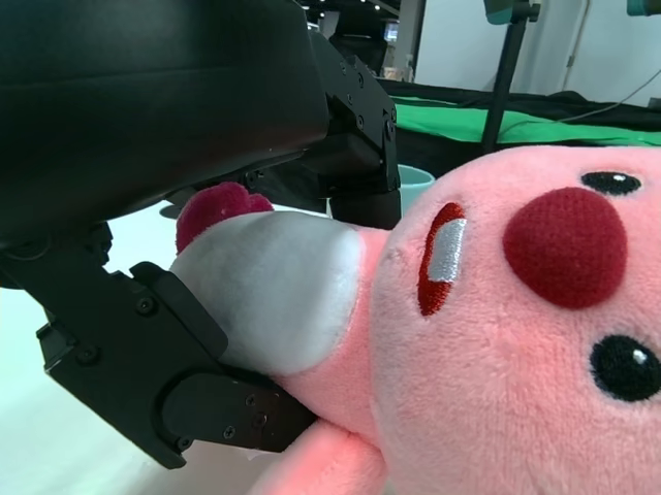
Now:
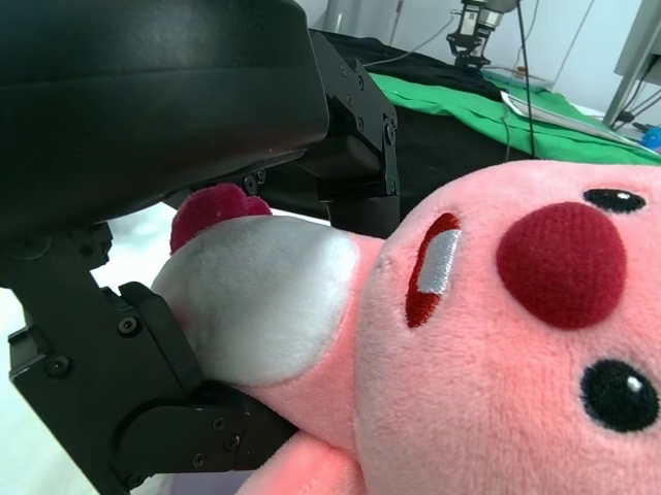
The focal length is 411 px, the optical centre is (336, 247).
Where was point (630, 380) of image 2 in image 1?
moved
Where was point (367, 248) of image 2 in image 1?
moved
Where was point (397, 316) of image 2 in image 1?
moved
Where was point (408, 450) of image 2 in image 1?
moved
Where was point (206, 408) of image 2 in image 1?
on the gripper
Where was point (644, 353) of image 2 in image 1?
moved
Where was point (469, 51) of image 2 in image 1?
out of view
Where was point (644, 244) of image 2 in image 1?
moved
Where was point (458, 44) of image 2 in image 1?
out of view
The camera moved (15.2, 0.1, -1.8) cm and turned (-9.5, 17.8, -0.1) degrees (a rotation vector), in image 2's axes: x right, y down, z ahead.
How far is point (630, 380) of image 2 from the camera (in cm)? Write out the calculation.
Same point in image 1: it moved, so can't triangulate
Depth ≈ 6.0 cm
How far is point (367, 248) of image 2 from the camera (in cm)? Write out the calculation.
Same point in image 1: it moved, so can't triangulate
Depth ≈ 10.1 cm
